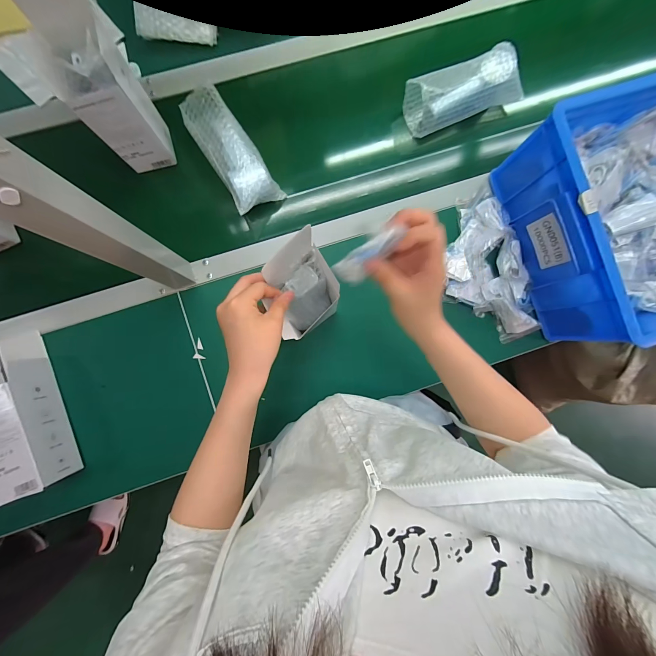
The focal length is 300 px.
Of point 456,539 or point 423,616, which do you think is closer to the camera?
point 423,616

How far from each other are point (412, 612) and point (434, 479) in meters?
0.081

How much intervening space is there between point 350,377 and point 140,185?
56.0cm

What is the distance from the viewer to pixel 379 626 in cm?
14.8

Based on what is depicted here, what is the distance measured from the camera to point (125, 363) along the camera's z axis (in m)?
0.521

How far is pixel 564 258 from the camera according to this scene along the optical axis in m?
0.465

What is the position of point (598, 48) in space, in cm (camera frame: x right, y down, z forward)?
(85.8, -88.6, 94.3)

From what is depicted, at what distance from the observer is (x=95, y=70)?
367 millimetres

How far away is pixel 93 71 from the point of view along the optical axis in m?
0.366

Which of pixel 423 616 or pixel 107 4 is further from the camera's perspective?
pixel 107 4

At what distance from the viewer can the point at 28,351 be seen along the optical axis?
0.495 meters

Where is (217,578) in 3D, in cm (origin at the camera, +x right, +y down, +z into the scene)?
(-7.1, 16.1, 19.2)

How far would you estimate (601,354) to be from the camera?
844mm

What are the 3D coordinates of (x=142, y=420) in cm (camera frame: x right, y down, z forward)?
(-33.7, 16.7, 54.0)

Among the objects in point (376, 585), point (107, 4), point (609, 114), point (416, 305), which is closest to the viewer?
point (376, 585)

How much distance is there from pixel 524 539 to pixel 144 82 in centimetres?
79.3

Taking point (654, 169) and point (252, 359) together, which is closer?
point (252, 359)

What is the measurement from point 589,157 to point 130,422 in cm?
88.5

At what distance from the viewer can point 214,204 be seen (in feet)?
2.234

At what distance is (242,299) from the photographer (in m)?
0.292

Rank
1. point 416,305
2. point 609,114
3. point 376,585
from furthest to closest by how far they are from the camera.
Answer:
point 609,114 → point 416,305 → point 376,585

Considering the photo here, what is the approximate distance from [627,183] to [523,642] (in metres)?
0.639

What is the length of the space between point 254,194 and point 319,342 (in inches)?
10.54
